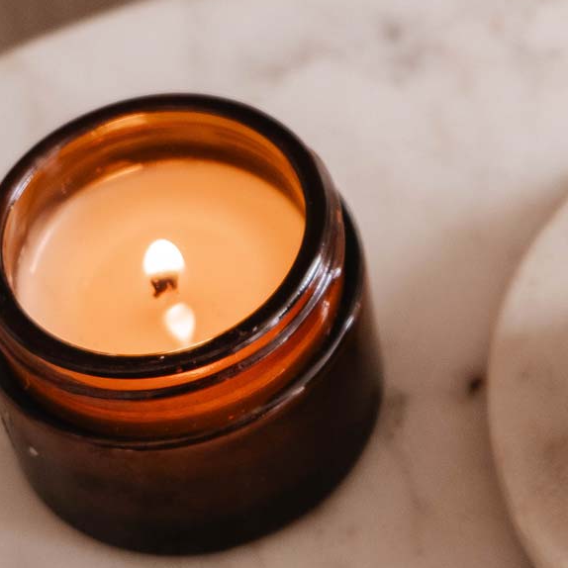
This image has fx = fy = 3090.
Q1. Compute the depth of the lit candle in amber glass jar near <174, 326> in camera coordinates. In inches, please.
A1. ~19 in.

